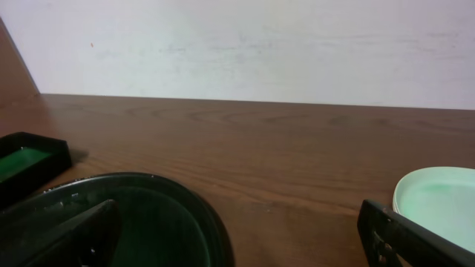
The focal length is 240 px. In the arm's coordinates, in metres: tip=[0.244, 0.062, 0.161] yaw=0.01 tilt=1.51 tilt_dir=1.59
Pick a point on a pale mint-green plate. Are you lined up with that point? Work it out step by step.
Pale mint-green plate: pixel (434, 193)
Where the gripper would land, going straight down: below the picture
Gap right in the picture ≈ 0.232 m
Gap up in the picture ≈ 0.164 m
Picture right, in the arm's axes = (cos(yaw), sin(yaw)) = (cos(0.01), sin(0.01)) = (1.000, 0.010)
Picture up, in the arm's axes = (-sin(yaw), cos(yaw)) = (-0.010, 1.000)
Move = gap right · picture right + gap up · picture up = 0.232 · (1.000, 0.010) + 0.164 · (-0.010, 1.000) = (0.230, 0.166) m
Goal = tip + move = (0.244, 0.062) + (0.230, 0.166) = (0.474, 0.228) m
Distance to move = √(0.230² + 0.166²) = 0.284 m
Lined up (within 0.02 m)? 0.284 ≥ 0.02, so no
